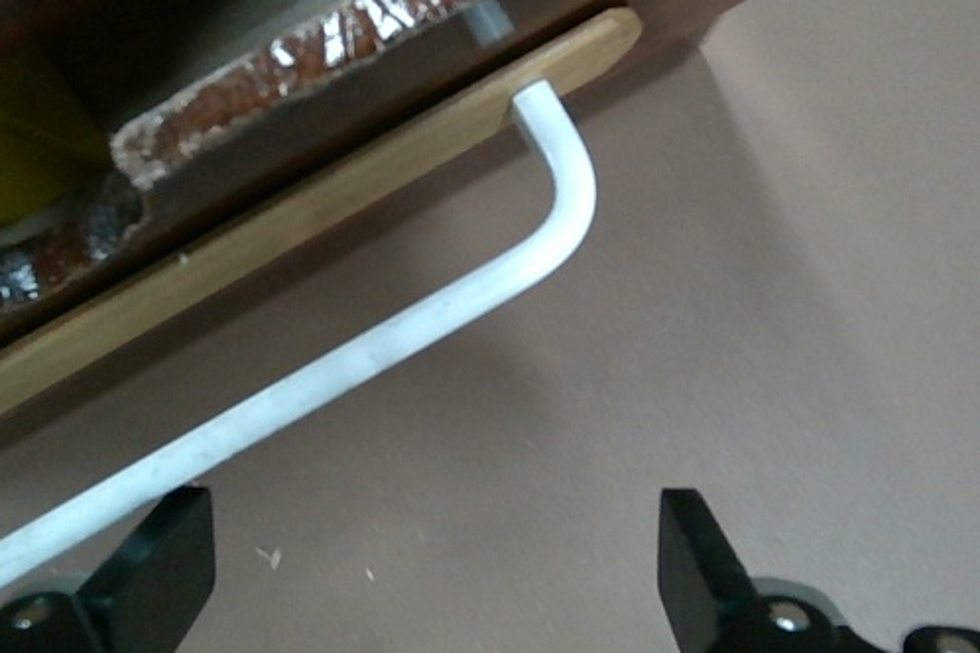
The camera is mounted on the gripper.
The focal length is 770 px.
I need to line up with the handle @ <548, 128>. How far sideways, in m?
0.023 m to the right
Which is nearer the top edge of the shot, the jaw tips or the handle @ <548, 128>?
the handle @ <548, 128>
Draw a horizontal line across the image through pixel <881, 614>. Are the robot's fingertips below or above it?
above
